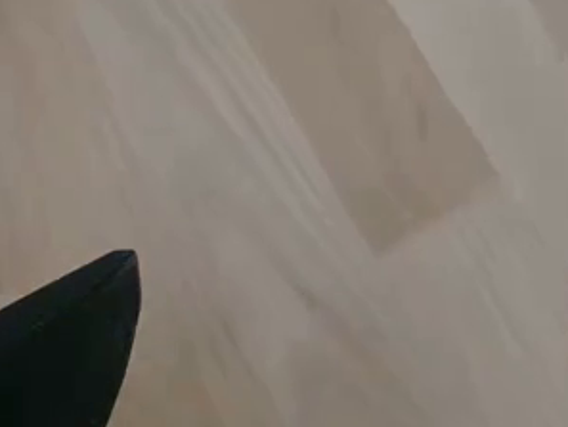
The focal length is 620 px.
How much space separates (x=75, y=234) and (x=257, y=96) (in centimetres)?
6.5

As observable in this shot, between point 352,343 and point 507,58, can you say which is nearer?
point 352,343

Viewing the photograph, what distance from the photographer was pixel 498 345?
180mm

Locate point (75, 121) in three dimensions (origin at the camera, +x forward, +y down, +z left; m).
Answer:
(0.175, -0.026, 0.059)

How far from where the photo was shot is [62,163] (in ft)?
0.565

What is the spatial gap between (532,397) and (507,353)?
1.4 cm

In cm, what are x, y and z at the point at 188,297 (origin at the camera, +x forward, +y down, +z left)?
(17.0, 2.2, 2.6)

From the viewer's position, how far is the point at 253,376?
169 millimetres

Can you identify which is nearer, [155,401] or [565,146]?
[155,401]

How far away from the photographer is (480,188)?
0.189 meters

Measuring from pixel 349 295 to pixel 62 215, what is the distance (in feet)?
0.268

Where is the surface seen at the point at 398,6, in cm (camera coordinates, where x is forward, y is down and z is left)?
(19.8, -6.7, -3.7)

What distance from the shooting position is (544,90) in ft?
0.656

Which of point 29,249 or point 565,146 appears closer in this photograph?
point 29,249

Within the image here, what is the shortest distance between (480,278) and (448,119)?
50mm

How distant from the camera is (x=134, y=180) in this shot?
6.86 inches

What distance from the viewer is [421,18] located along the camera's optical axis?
19.9cm

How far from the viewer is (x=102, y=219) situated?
171 mm

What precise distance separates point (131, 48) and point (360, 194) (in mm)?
80

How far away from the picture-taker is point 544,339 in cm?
18.3

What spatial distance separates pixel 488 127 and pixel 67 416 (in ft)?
0.505
